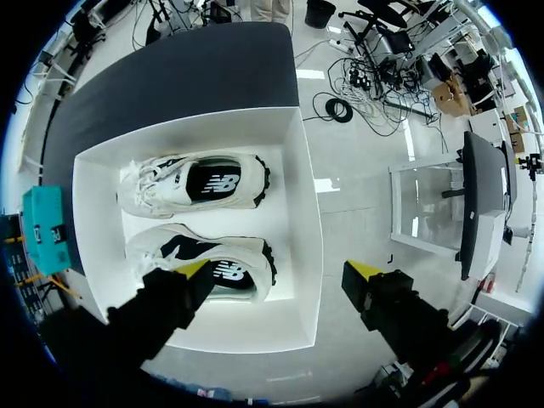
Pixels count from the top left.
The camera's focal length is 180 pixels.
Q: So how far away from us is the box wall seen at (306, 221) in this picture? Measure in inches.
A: 8.4
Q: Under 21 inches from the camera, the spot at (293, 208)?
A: yes
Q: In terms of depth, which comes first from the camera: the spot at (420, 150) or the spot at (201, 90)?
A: spot at (201, 90)
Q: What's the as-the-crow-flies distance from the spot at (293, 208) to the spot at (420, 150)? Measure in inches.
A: 63.4
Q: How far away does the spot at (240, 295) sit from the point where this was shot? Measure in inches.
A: 9.1
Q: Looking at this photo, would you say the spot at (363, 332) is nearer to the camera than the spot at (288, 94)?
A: no
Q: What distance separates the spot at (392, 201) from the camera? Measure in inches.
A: 45.0
